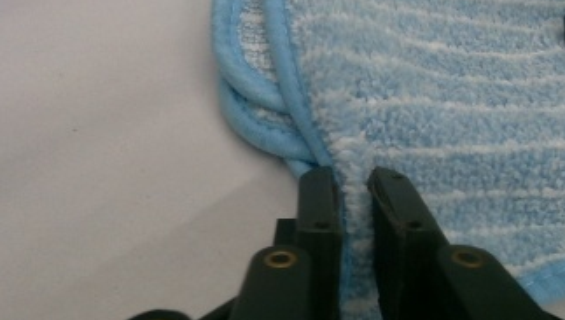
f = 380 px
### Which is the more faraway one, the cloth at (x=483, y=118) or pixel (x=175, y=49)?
pixel (x=175, y=49)

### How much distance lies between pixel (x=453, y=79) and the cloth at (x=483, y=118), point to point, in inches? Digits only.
0.6

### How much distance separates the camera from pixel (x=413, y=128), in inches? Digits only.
3.7

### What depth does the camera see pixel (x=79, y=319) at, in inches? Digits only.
3.7

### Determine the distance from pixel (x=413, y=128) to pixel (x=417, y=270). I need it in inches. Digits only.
1.5

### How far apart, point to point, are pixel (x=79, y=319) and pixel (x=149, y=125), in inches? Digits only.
2.3

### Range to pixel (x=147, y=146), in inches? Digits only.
4.7

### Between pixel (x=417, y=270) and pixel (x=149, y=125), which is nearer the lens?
pixel (x=417, y=270)

